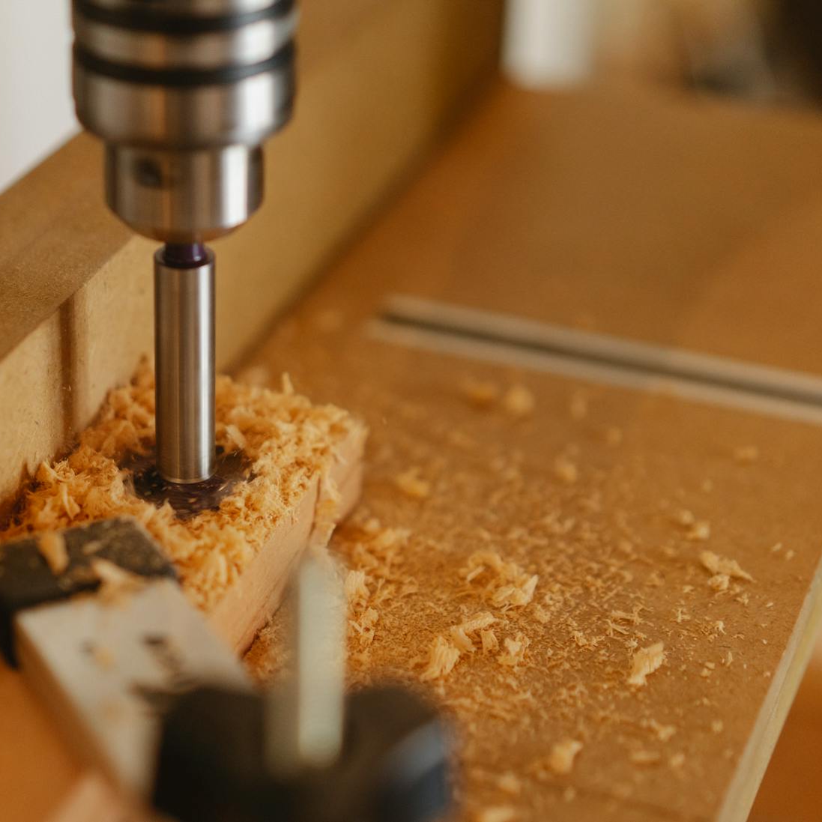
Input: Please, the length of the steel tube located at (183, 360)? Roughly is fine.
Output: 55 mm, roughly.
Input: What is the true 3D distance from the black clamp pad located at (40, 584) to the miter track slot located at (630, 365)? Roughly is fine.
Output: 249 mm
Input: Ignore everything else; how wide is the steel tube located at (183, 360)? Roughly is fine.
Output: Somewhere near 13 mm.
Input: the black clamp pad located at (40, 584) or the miter track slot nearer to camera
Output: The black clamp pad is closer to the camera.
Input: Depth of the steel tube located at (183, 360) from the viewer? Roughly is fine.
Output: Maybe 492 mm.
